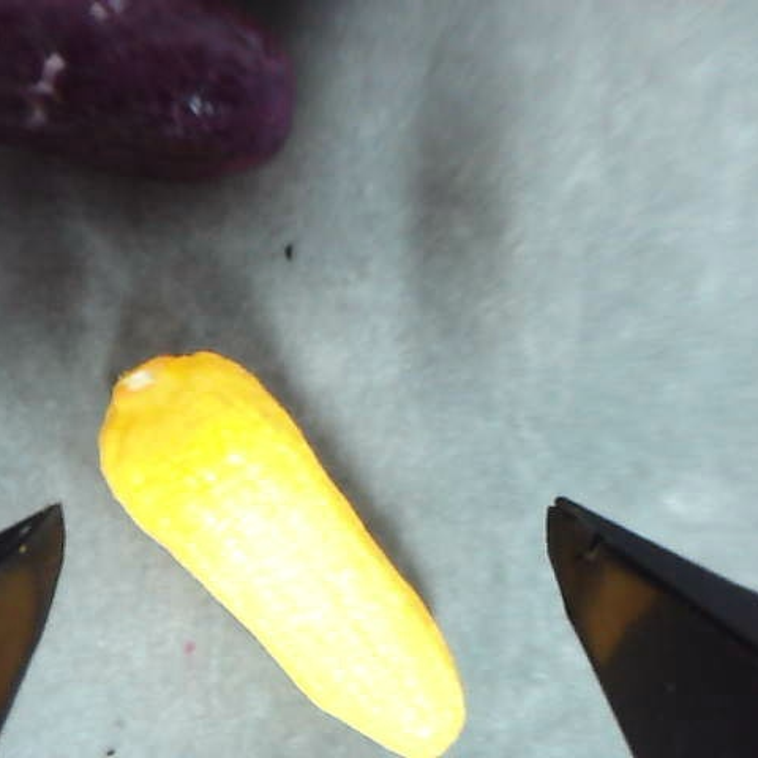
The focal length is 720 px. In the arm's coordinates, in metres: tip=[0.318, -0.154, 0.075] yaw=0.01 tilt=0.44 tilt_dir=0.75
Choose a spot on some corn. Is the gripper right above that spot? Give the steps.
Corn: at (273, 545)
Where the gripper would land: (272, 496)
Gap right in the picture ≈ 0.001 m
Gap up in the picture ≈ -0.011 m
Picture right, in the arm's axes = (cos(yaw), sin(yaw)) = (cos(0.01), sin(0.01)) = (1.000, 0.010)
Picture up, in the arm's axes = (-sin(yaw), cos(yaw)) = (-0.010, 1.000)
Move = gap right × picture right + gap up × picture up = 0.001 × (1.000, 0.010) + (-0.011) × (-0.010, 1.000) = (0.001, -0.011) m
New position = tip + move = (0.318, -0.154) + (0.001, -0.011) = (0.319, -0.165) m
Length of the move = √(0.001² + (-0.011)²) = 0.011 m
Lined up (within 0.02 m)? 0.011 < 0.02, so yes
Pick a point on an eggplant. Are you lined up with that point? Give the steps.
Eggplant: at (43, 78)
Where the gripper would land: (272, 496)
Gap right in the picture ≈ -0.043 m
Gap up in the picture ≈ 0.084 m
Picture right, in the arm's axes = (cos(yaw), sin(yaw)) = (cos(0.01), sin(0.01)) = (1.000, 0.010)
Picture up, in the arm's axes = (-sin(yaw), cos(yaw)) = (-0.010, 1.000)
Move = gap right × picture right + gap up × picture up = -0.043 × (1.000, 0.010) + 0.084 × (-0.010, 1.000) = (-0.044, 0.084) m
New position = tip + move = (0.318, -0.154) + (-0.044, 0.084) = (0.274, -0.070) m
Length of the move = √((-0.044)² + 0.084²) = 0.095 m
Lined up (within 0.02 m)? 0.095 ≥ 0.02, so no
